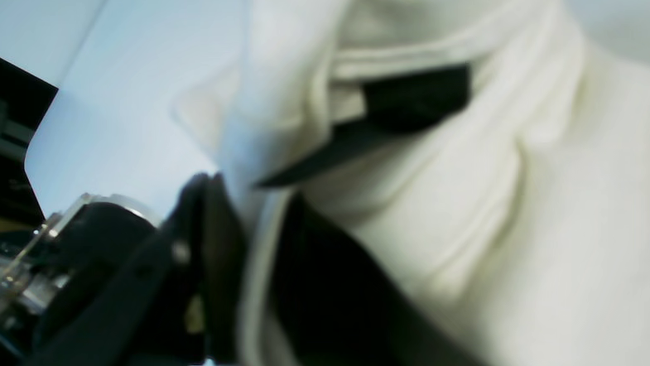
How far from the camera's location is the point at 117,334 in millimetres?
64

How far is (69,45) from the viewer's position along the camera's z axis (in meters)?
0.719

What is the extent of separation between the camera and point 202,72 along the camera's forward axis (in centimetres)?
49.8

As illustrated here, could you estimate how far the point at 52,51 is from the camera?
2.334 feet

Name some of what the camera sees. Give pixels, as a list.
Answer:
- T-shirt (551, 262)
- small black tag (411, 95)

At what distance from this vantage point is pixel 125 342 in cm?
6.2

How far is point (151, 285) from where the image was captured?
7.7cm
